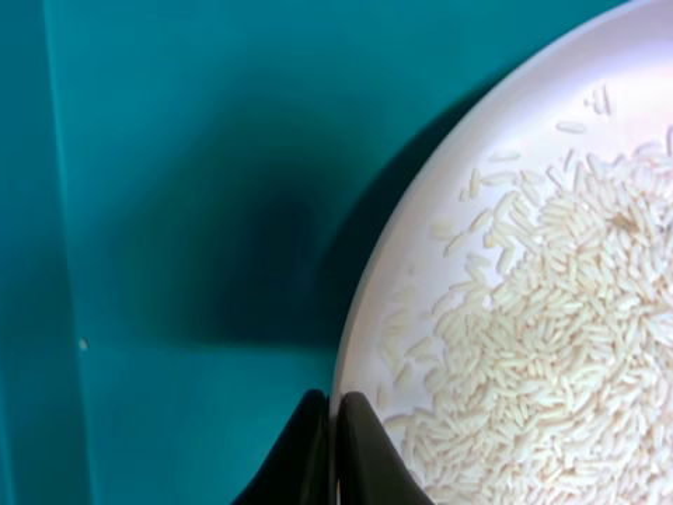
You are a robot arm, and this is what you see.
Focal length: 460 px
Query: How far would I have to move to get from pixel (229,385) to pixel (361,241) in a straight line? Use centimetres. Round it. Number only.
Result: 5
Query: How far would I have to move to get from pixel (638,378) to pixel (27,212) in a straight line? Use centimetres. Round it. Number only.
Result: 15
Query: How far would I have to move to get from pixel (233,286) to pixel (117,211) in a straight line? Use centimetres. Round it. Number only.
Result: 3
